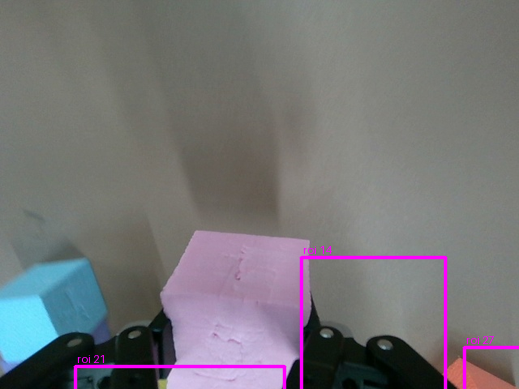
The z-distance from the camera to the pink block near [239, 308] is 12 centimeters.
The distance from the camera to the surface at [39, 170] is 27 centimeters.
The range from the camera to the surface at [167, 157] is 26 centimeters.
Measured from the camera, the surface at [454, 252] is 25 centimeters away.
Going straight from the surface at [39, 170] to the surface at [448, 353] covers 40 centimeters.
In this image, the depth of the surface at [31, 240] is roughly 30 centimeters.
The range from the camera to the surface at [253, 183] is 26 centimeters.
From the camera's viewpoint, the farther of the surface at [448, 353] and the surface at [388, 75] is the surface at [448, 353].
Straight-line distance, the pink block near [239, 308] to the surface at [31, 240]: 28 centimeters.
